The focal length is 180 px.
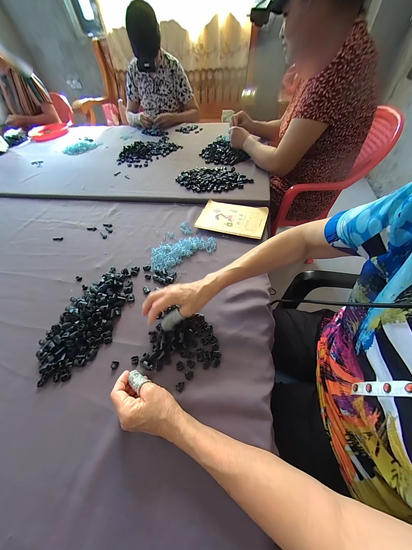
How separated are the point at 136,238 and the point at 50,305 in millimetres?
285

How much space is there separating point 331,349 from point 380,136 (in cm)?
88.9

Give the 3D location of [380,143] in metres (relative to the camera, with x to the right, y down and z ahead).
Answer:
(0.699, -0.528, 0.722)

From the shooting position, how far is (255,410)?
291mm

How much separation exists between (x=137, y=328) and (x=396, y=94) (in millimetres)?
2617

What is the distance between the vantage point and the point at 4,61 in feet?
4.36

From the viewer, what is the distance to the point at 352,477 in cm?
29.4

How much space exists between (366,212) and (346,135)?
23.91 inches

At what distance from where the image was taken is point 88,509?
241mm

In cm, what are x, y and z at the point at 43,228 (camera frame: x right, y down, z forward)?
(-60.4, -17.5, 66.9)

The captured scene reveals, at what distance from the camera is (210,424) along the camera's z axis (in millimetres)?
285

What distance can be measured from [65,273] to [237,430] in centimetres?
56.3

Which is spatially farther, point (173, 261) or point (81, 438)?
point (173, 261)

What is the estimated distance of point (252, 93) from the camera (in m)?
1.56

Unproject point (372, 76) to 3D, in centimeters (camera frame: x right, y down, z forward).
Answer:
(49.6, -59.0, 53.4)

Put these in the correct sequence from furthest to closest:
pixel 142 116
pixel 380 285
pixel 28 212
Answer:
1. pixel 142 116
2. pixel 28 212
3. pixel 380 285

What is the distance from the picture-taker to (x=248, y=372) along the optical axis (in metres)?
0.33

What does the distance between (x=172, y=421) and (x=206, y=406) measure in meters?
0.07

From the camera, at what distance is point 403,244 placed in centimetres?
21.5

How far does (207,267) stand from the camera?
0.48m

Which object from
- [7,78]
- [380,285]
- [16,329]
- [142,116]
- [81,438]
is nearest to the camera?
[380,285]

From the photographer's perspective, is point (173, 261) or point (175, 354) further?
point (173, 261)
